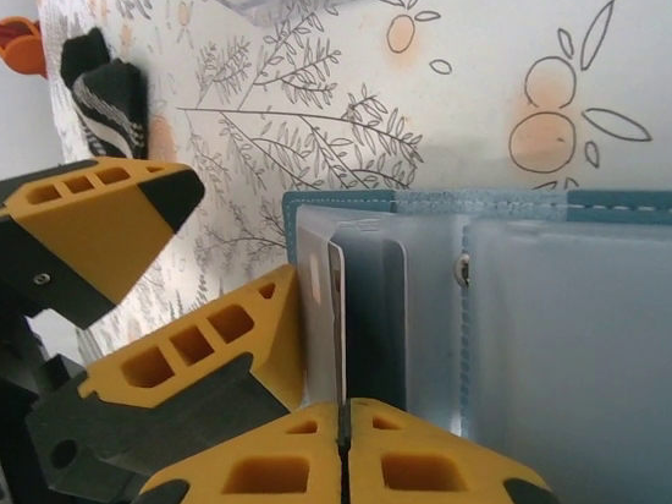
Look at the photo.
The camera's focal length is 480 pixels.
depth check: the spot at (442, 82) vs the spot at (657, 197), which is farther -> The spot at (442, 82)
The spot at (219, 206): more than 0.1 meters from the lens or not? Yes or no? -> Yes
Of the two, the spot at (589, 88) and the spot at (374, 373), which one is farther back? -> The spot at (374, 373)
